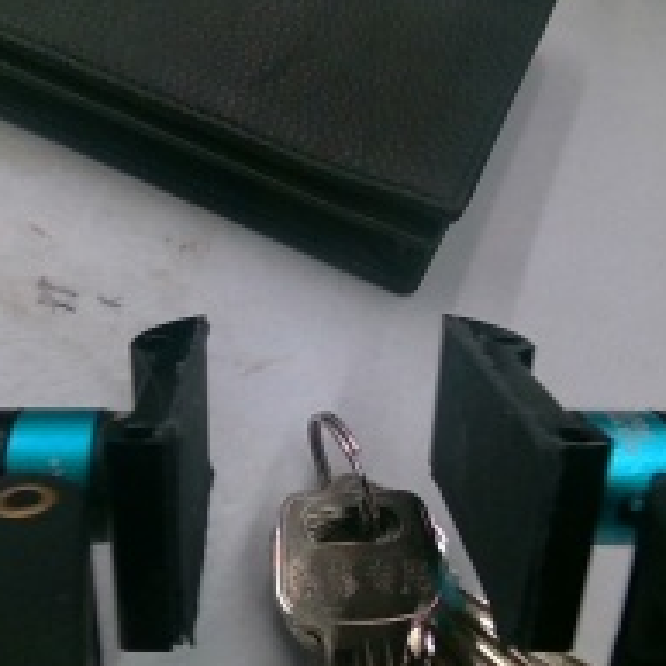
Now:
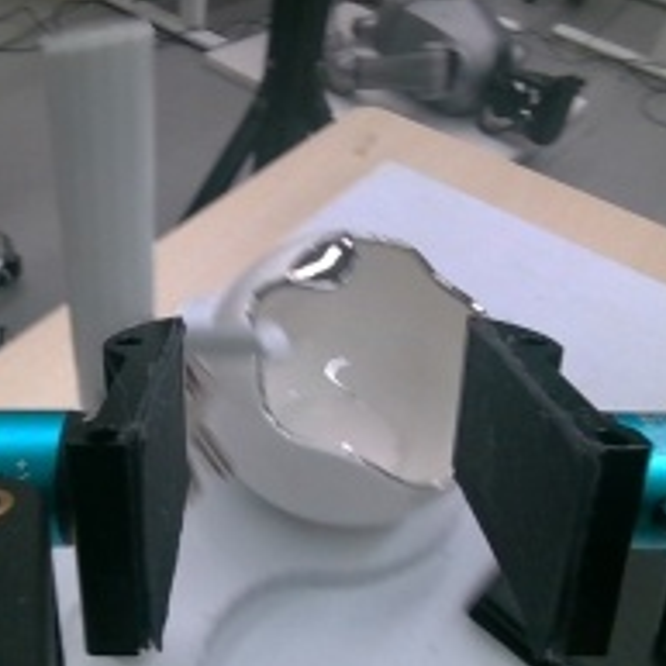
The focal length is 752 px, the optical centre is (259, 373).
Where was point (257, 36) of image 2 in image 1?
out of view
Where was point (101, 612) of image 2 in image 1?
on the gripper
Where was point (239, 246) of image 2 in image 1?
out of view
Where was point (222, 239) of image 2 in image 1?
out of view
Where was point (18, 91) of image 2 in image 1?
out of view
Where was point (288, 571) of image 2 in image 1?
out of view
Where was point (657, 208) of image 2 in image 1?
out of view
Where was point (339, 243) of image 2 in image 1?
out of view
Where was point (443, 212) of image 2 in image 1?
out of view
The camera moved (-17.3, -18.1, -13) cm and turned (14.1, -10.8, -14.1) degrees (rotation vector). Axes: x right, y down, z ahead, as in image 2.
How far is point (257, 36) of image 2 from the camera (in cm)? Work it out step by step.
Same point in image 1: out of view, so can't triangulate
Depth by eye: about 221.1 cm
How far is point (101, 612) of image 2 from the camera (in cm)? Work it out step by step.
Same point in image 1: it moves with the camera, so can't triangulate
Depth by eye: about 8.4 cm
